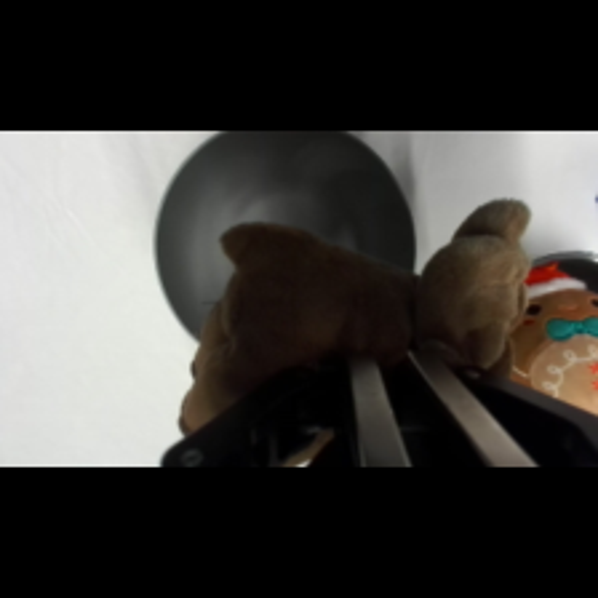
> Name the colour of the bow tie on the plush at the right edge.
The bow tie is teal.
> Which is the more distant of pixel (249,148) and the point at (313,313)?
pixel (249,148)
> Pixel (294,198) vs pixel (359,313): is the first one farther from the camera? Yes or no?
yes
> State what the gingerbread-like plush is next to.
It is next to the brown plush toy at the gripper, just to its right.
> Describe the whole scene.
A gripper with two metallic strips is at the bottom of the view, with a brown plush toy at its jaws. Behind the toy is a dark grey round bowl on a white surface. At the right edge, another plush toy that looks like a gingerbread figure sits in front of a dark, rounded object.
